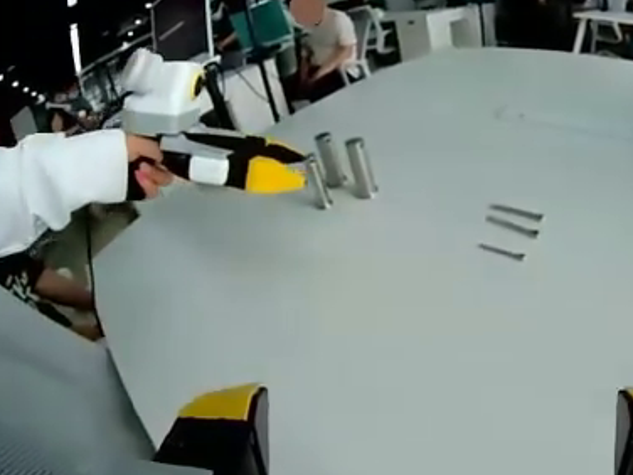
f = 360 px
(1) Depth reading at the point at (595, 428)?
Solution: 12.6 cm
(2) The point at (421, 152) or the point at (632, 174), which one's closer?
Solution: the point at (632, 174)
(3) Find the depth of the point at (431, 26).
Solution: 287.9 cm
